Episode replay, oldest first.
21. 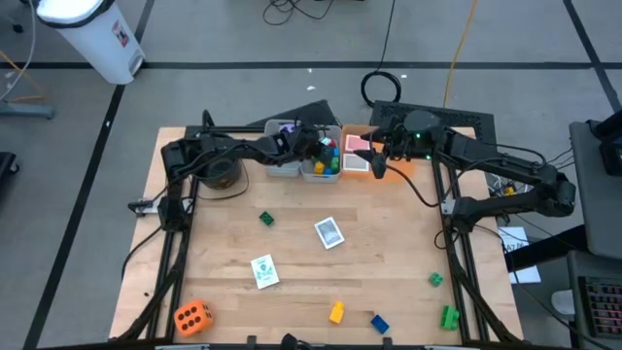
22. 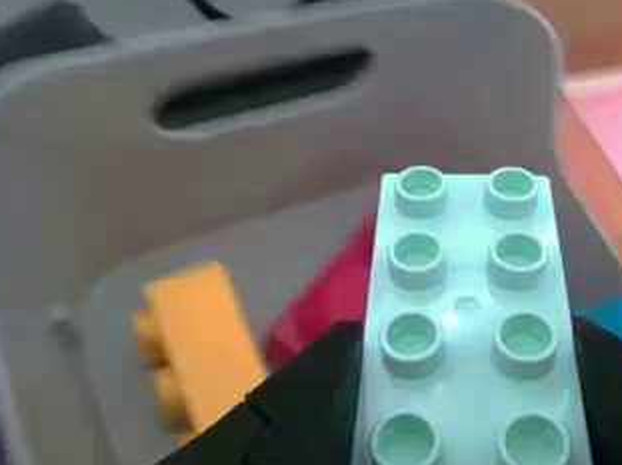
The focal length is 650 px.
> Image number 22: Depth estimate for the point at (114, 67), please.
approximately 13.8 cm
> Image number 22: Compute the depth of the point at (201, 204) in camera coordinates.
approximately 18.2 cm
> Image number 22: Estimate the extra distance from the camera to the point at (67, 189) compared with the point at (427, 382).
approximately 5.7 cm
